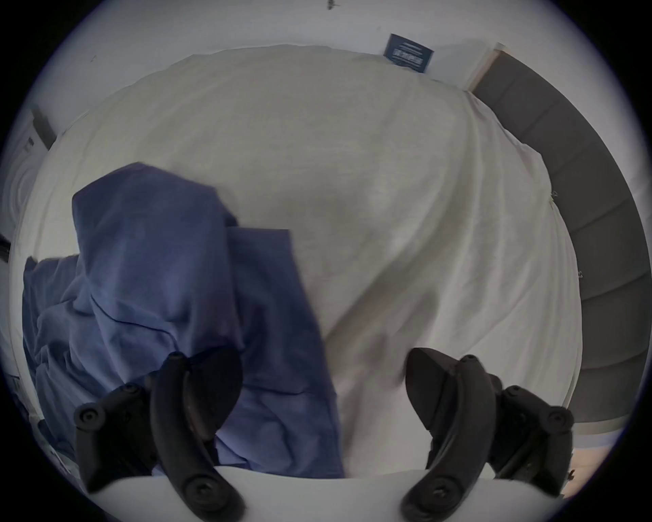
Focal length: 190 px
[INFO] real distance the surface at (204, 370) to the surface at (270, 312): 1.9 inches
[INFO] the surface at (326, 205) distance from viewpoint: 5.1 inches
[INFO] the surface at (431, 146) distance from lens: 7.0 inches
[INFO] the surface at (204, 370) z distance from camera: 2.4 inches
[INFO] range to the surface at (270, 312): 4.0 inches
[INFO] straight-line distance the surface at (326, 205) to the surface at (431, 146): 6.5 inches
